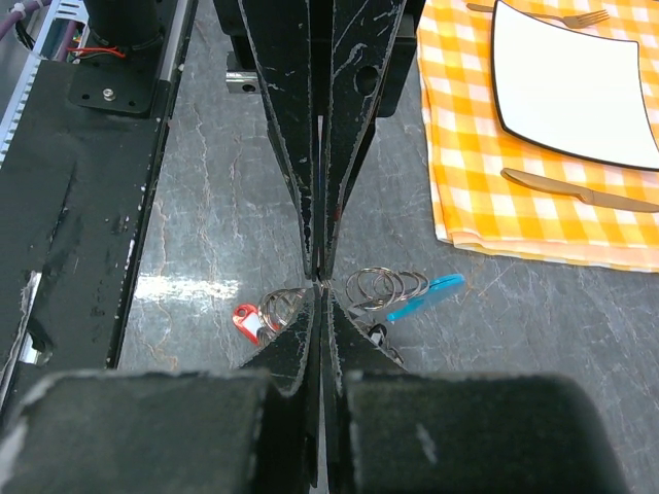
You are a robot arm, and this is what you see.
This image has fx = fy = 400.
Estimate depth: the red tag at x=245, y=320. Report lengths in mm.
327mm.
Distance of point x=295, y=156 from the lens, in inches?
5.5in.
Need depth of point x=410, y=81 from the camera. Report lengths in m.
0.465m.
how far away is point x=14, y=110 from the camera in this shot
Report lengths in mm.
354mm.
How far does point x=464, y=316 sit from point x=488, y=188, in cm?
14.4cm.
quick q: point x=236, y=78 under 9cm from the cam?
No.
